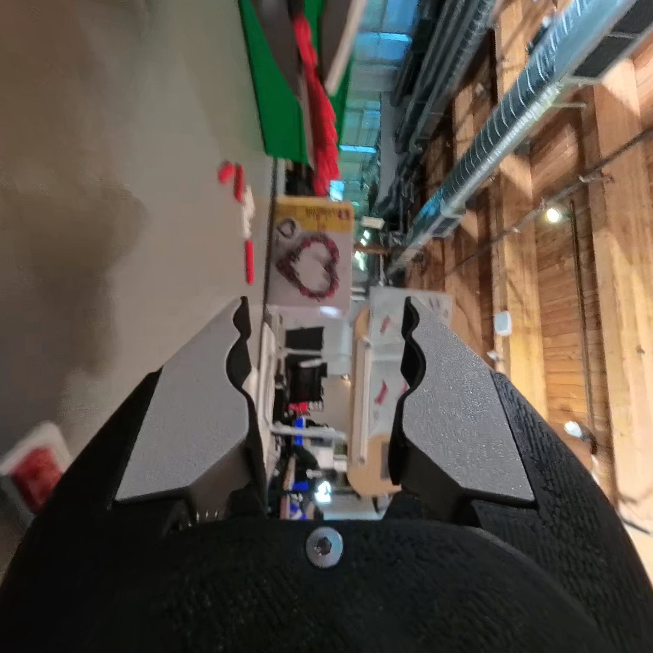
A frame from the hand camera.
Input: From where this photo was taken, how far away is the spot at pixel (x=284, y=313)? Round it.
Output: Approximately 22 inches.
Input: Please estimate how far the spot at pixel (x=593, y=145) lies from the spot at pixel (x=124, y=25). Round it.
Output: Approximately 141 inches.
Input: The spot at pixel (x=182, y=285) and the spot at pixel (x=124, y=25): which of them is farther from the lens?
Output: The spot at pixel (x=182, y=285).
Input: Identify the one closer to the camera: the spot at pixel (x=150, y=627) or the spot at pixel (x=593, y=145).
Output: The spot at pixel (x=150, y=627).
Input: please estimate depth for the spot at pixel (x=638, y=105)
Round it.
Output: Approximately 101 inches.
